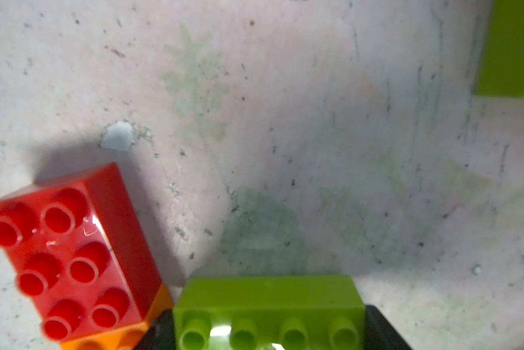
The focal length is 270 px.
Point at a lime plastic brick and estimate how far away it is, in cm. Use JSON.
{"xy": [268, 333], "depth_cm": 8.3}
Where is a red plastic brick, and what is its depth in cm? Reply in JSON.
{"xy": [65, 228], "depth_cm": 7.7}
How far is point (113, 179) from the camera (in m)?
0.091
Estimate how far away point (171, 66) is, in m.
0.089
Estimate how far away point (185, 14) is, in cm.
8.5
